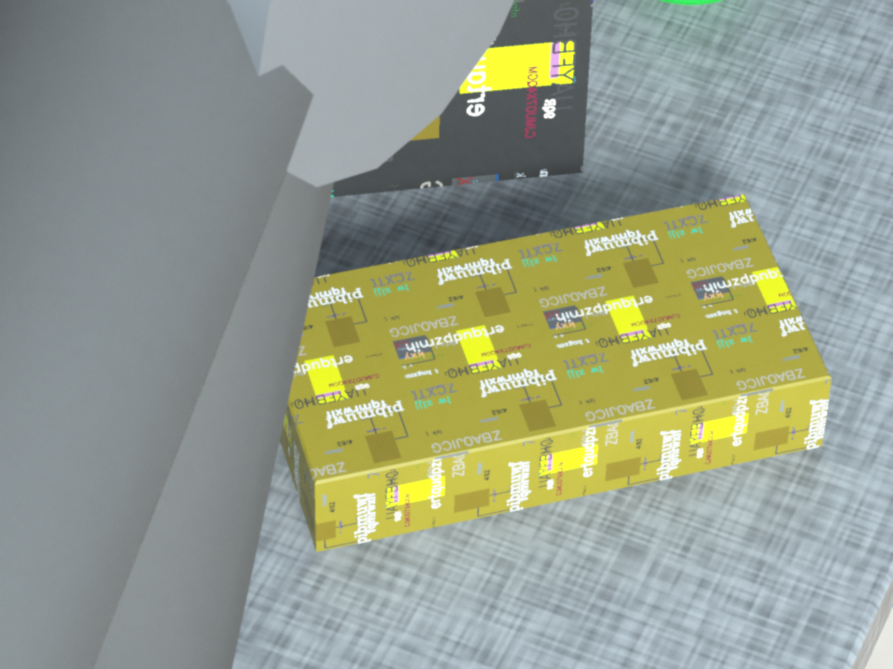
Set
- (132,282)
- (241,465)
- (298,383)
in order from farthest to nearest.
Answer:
(298,383), (241,465), (132,282)

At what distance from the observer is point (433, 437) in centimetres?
111.9

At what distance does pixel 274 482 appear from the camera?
1.152 m

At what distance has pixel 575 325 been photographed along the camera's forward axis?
115.2 cm

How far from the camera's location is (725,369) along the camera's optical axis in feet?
3.741

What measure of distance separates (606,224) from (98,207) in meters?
0.531

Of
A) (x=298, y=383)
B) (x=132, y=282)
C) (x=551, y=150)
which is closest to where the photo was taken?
(x=132, y=282)

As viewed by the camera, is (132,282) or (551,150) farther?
(551,150)

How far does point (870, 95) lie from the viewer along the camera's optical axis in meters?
1.280

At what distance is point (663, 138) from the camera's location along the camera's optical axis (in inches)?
49.72

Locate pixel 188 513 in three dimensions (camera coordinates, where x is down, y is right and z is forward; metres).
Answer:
(0.042, -0.060, 0.810)

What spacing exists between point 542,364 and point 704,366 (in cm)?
5.3

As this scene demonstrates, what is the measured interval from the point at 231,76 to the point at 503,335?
0.463 metres

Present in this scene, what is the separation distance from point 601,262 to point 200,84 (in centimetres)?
49.6

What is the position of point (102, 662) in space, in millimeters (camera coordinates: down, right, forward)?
(78, -82, 830)

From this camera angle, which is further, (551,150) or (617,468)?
(551,150)

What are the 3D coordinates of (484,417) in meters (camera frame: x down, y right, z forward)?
(0.027, 0.012, 1.125)

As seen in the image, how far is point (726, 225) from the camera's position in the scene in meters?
1.184

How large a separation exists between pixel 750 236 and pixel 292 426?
6.83 inches

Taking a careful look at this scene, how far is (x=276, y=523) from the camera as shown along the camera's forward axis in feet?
3.740

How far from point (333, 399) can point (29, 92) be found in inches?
18.09

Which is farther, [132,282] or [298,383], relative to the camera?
[298,383]

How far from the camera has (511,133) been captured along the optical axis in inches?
48.39
